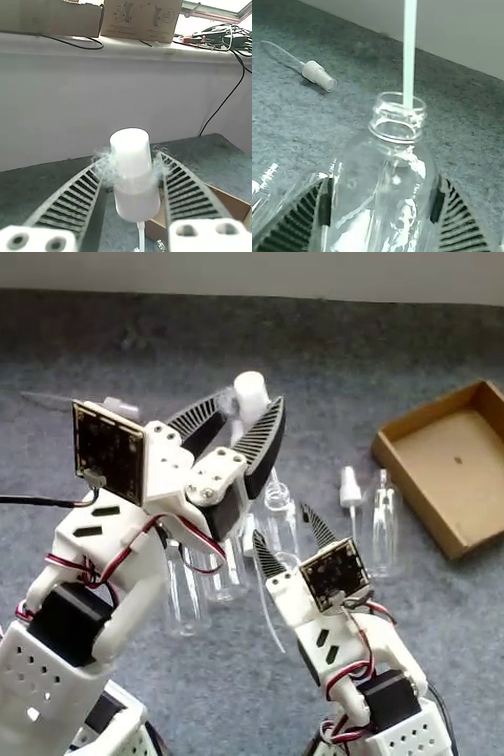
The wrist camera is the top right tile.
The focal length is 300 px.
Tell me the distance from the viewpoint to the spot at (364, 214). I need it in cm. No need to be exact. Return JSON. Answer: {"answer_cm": 13}
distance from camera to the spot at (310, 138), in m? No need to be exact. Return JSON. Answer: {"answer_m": 0.29}
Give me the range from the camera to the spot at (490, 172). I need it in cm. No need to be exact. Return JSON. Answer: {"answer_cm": 30}
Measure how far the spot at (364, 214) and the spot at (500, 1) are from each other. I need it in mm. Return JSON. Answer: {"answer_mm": 378}
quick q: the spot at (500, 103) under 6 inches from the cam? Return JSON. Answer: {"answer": false}
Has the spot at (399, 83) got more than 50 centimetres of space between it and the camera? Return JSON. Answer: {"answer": false}
